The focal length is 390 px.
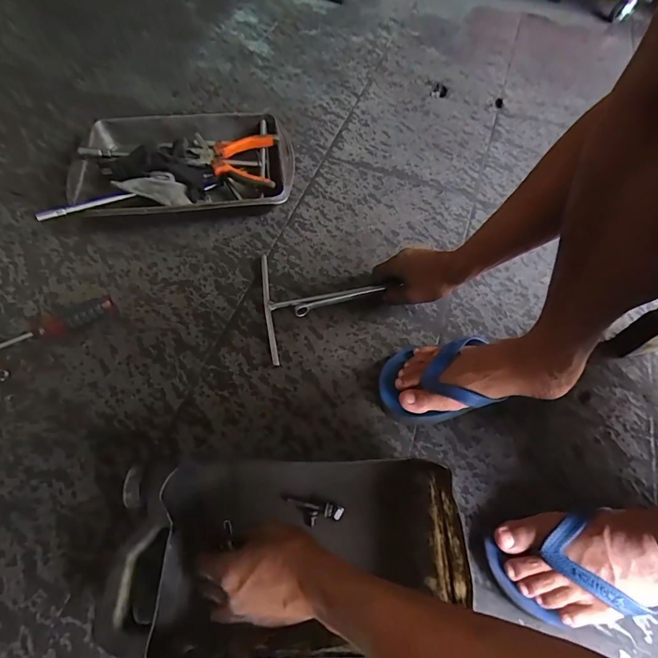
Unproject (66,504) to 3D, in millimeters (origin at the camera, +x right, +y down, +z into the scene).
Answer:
(-302, 202, 447)

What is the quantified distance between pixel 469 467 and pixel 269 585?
0.28 metres

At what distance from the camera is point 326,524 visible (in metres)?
0.44

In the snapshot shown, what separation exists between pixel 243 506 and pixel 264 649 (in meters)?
0.13

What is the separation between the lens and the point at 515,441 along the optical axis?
19.74 inches

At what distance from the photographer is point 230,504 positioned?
0.45m

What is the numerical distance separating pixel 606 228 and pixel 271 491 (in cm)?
41.8

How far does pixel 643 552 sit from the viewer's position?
0.38 m

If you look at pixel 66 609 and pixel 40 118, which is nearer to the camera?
pixel 66 609

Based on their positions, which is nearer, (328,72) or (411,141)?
(411,141)

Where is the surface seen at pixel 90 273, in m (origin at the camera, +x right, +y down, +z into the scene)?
(-0.371, -0.087, 0.605)

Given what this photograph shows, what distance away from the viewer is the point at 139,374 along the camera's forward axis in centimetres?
53.1

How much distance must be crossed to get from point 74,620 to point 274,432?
0.27m

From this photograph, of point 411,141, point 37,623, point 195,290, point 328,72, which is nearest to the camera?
point 37,623

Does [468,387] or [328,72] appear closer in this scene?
[468,387]

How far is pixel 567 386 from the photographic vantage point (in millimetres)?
497

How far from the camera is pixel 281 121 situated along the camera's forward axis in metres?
0.78

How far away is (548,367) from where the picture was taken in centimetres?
44.7

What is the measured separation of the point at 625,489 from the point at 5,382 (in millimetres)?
805

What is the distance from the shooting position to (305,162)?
74.2cm

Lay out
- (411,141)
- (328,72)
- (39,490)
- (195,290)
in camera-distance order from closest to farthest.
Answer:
(39,490), (195,290), (411,141), (328,72)

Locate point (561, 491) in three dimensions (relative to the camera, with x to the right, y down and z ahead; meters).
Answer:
(0.282, 0.197, 0.472)

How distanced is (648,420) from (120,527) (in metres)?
0.67
